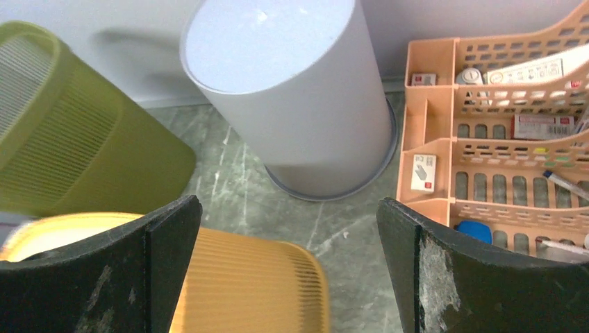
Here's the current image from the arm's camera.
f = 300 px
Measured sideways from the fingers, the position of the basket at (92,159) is 284 mm to the left.
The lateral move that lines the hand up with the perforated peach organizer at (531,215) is 274 mm to the right.
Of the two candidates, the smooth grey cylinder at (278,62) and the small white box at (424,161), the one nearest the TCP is the smooth grey cylinder.
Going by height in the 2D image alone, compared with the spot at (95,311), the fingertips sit higher.
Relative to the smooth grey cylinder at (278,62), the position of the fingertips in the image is lower.
